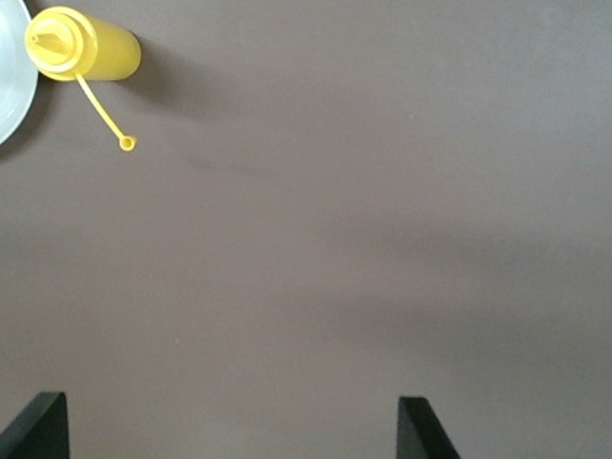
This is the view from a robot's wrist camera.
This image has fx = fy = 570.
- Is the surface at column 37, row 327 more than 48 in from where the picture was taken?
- No
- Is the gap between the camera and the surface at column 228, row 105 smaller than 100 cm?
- Yes
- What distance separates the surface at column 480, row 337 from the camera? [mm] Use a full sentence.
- The z-distance from the camera to the surface at column 480, row 337 is 588 mm.
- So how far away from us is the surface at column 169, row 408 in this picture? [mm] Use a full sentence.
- Seen from the camera, the surface at column 169, row 408 lies at a depth of 592 mm.
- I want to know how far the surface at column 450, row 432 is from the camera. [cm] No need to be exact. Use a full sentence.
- From where the picture was taken, the surface at column 450, row 432 is about 62 cm away.
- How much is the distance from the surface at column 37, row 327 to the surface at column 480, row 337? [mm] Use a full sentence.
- The estimated distance from the surface at column 480, row 337 to the surface at column 37, row 327 is 450 mm.
